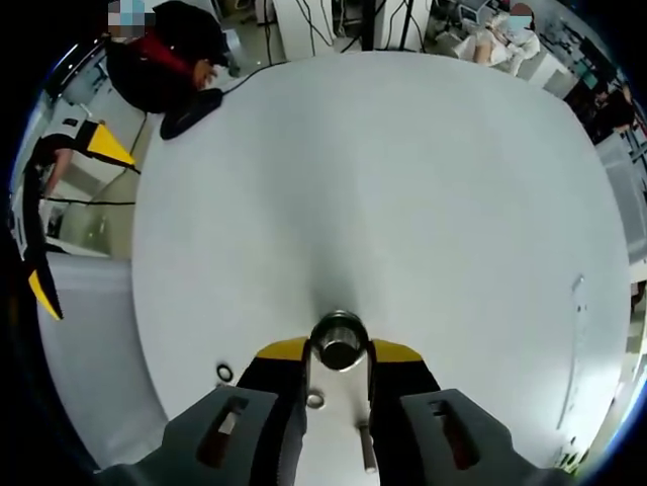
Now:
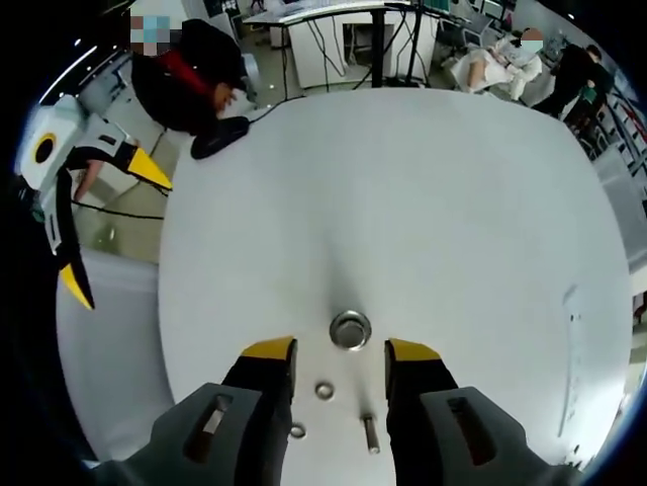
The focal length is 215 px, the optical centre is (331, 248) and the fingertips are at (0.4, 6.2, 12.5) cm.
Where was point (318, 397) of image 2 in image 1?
[308, 405]
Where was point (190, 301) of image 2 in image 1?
[164, 301]
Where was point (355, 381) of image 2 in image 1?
[348, 387]
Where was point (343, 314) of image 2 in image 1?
[330, 313]
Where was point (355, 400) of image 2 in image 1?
[349, 407]
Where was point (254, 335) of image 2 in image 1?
[241, 339]
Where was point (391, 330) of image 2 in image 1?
[388, 330]
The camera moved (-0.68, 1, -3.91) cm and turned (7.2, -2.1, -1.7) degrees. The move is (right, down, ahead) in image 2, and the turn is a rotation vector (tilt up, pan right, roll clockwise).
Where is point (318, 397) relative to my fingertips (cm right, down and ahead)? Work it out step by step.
In image 1: (308, 405)
Lens distortion: too large to triangulate
Depth ≈ 17.5 cm
Right of the camera ≈ -1.3 cm
Down from the camera ≈ 14.7 cm
From the fingertips = (right, down, depth) - fingertips = (-1.3, 14.7, 17.5) - (0.4, 6.2, 12.5) = (-1.7, 8.5, 5.0) cm
Between the fingers? no
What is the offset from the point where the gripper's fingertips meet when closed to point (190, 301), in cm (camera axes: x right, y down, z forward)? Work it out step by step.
In image 1: (164, 301)
Lens distortion: large, but it mostly cancels out here
With the camera's turn undone = (164, 301) rotated by (-7.2, 2.1, 1.7) degrees = (168, 324)
Shift in y = 324 - 301 = 23 px
Pixels from centre = 324 - 248 = 76 px
Depth = (focal length · move down - pixels from centre · move ahead) / shift = (215 · 1 - 76 · (-3.91)) / 23 = (215 - (-297.16)) / 23 = 512.16 / 23 = 22.3 cm
Right of the camera ≈ -17.7 cm
Down from the camera ≈ 6.7 cm
From the fingertips = (right, down, depth) - fingertips = (-17.7, 6.7, 22.3) - (0.4, 6.2, 12.5) = (-18.1, 0.5, 9.8) cm
Between the fingers? no
